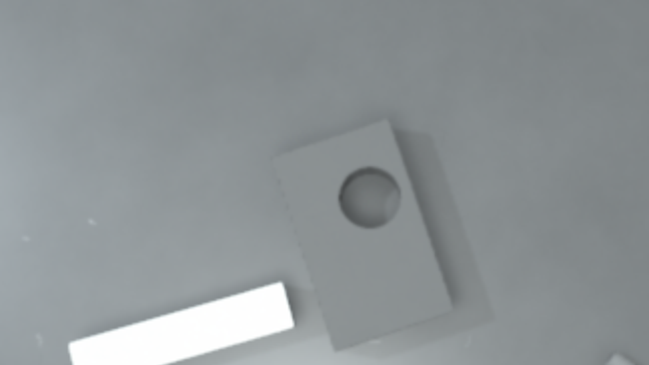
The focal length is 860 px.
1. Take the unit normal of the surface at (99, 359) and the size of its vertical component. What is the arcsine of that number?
around 90°
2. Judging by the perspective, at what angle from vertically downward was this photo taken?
around 10°
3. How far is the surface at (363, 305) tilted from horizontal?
around 0°
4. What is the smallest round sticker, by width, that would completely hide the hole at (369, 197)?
around 3.1 centimeters
